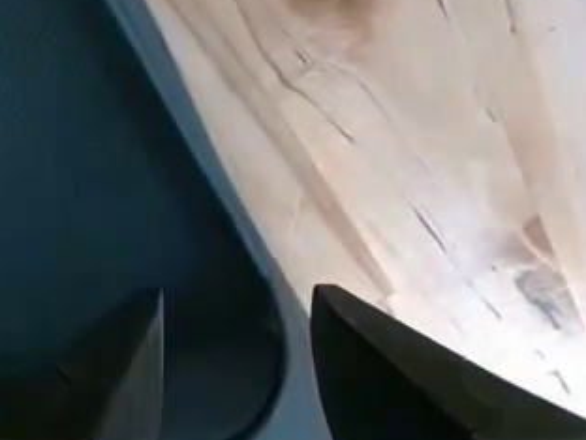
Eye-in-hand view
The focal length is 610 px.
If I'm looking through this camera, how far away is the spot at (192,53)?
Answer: approximately 5.2 inches
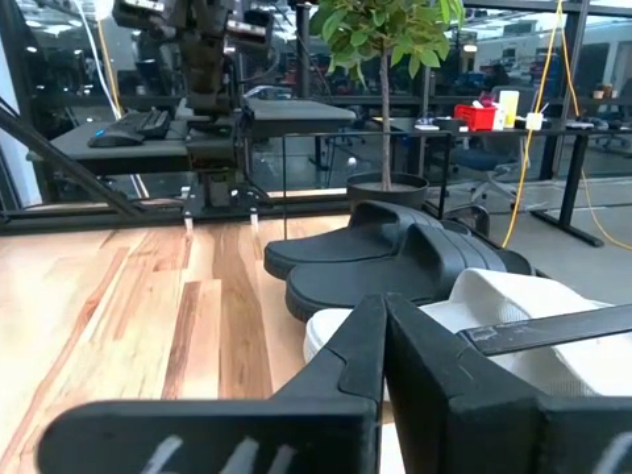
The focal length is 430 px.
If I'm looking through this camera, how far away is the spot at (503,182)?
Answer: approximately 161.6 inches
